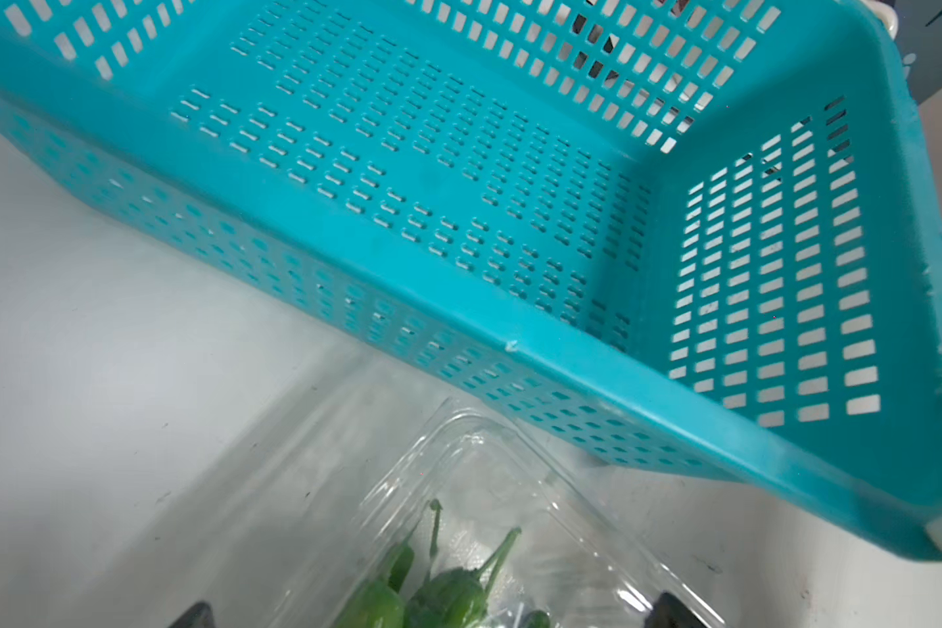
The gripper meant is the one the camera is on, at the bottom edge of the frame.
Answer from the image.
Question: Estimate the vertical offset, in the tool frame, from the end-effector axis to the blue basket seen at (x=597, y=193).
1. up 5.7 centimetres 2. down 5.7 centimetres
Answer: 1.

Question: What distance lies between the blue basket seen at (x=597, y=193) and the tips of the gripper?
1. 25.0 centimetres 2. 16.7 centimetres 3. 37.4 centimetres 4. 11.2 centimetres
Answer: 1.

